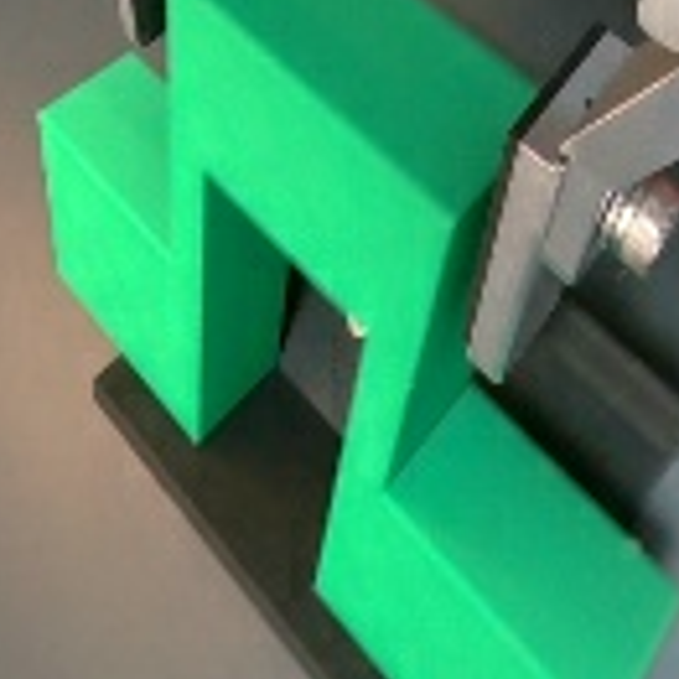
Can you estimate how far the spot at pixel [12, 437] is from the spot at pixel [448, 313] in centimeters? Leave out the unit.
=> 19.7
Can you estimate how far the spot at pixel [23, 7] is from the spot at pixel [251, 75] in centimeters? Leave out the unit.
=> 18.3
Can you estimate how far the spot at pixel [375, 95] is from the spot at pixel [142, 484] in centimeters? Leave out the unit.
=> 15.7
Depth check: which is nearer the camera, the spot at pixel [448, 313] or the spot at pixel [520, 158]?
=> spot at pixel [520, 158]
